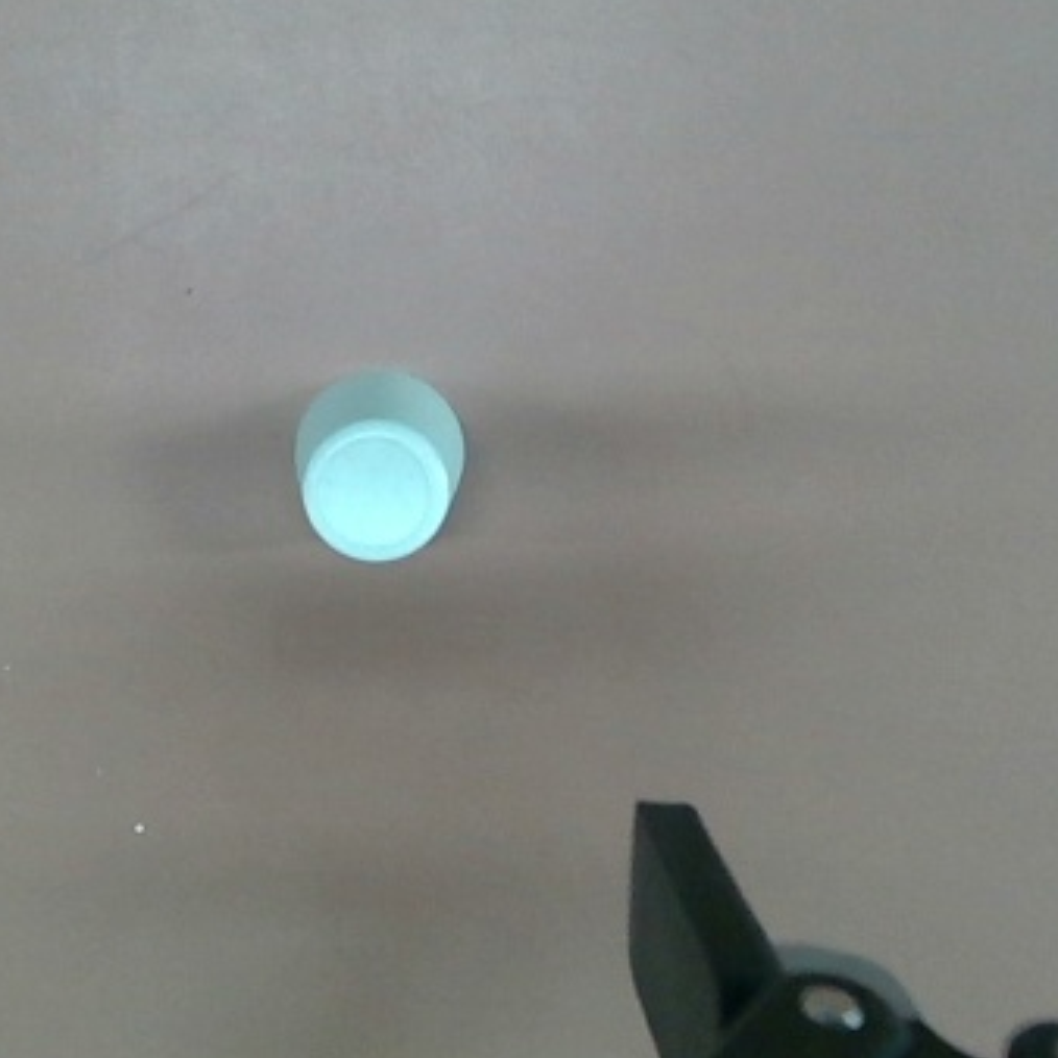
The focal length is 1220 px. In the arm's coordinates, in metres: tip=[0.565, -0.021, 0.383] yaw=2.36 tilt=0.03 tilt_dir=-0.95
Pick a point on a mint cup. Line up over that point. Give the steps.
Mint cup: pixel (383, 461)
Spot straight below the gripper: (355, 465)
Offset right in the image ~ 0.011 m
Offset up in the image ~ 0.001 m
Image right, in the arm's axes = (cos(yaw), sin(yaw)) = (cos(2.36), sin(2.36)) = (-0.710, 0.704)
Image up, in the arm's axes = (-sin(yaw), cos(yaw)) = (-0.704, -0.710)
Move = offset right * image right + offset up * image up = 0.011 * (-0.710, 0.704) + 0.001 * (-0.704, -0.710) = (-0.009, 0.007) m
New position = tip + move = (0.565, -0.021) + (-0.009, 0.007) = (0.556, -0.014) m
Distance to move = sqrt((-0.009)**2 + 0.007**2) = 0.011 m
Lined up already (within 0.02 m)? 0.011 < 0.02, so yes
